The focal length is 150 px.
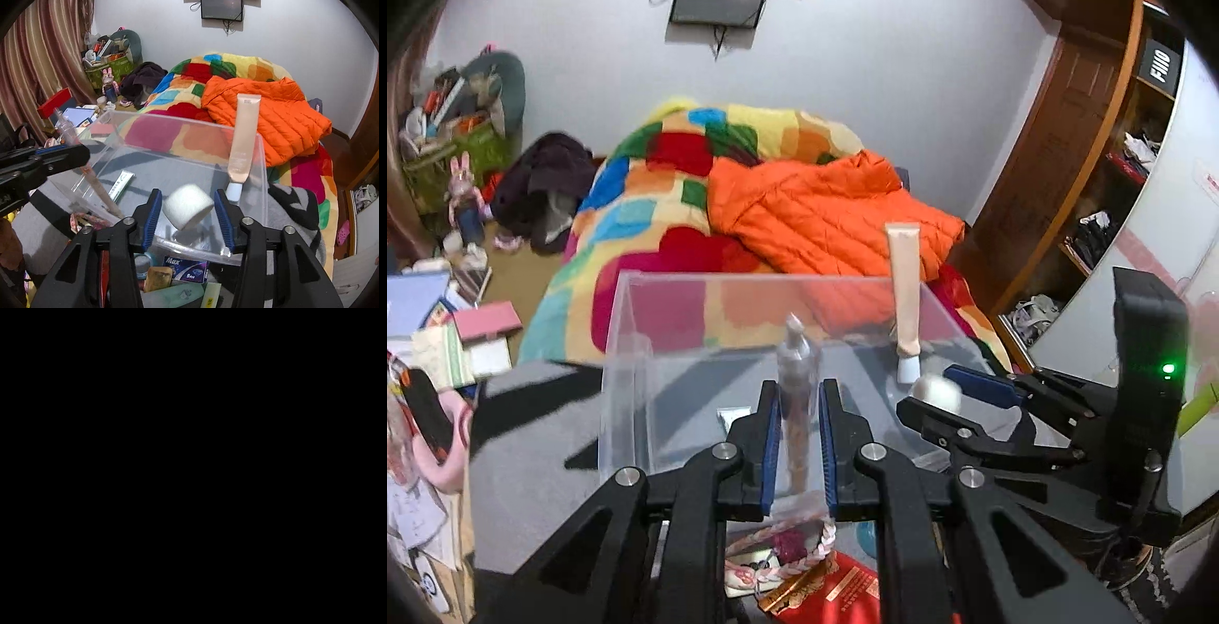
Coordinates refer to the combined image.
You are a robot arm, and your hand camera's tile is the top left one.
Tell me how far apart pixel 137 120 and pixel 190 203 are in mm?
175

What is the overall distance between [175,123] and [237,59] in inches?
26.99

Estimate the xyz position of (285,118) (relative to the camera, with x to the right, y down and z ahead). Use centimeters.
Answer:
(28.7, -11.3, 34.3)

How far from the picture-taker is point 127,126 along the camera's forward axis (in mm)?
239

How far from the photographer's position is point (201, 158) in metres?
0.235

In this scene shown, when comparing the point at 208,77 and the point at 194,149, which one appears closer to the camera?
the point at 194,149

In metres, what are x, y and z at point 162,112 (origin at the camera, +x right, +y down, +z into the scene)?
(-0.077, -0.147, 0.454)

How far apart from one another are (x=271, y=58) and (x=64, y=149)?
1702mm

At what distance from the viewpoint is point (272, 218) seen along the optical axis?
0.522 feet

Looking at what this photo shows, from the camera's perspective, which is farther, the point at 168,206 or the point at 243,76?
the point at 243,76

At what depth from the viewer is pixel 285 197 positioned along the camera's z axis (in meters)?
0.172

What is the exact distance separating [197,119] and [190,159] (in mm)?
231

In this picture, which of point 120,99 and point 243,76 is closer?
point 243,76

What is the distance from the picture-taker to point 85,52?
1.190m

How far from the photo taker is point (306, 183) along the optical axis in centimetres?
32.1

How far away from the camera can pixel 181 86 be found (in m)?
0.611

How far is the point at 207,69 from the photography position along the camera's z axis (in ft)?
2.070
